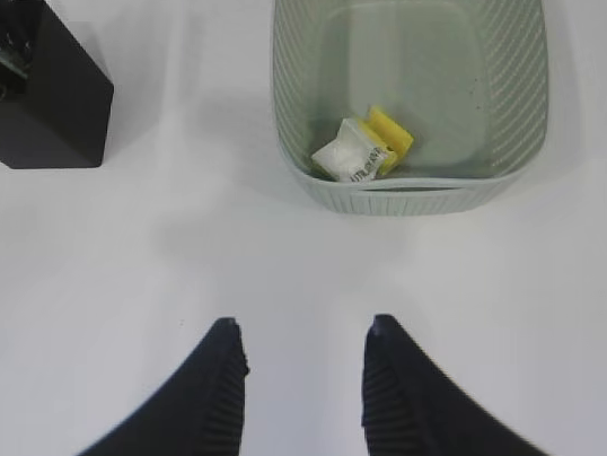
The holder at column 51, row 125 is positioned to the gripper's left.
Along the gripper's pointing direction, the holder at column 51, row 125 lies ahead of the fingertips by 254 millimetres.
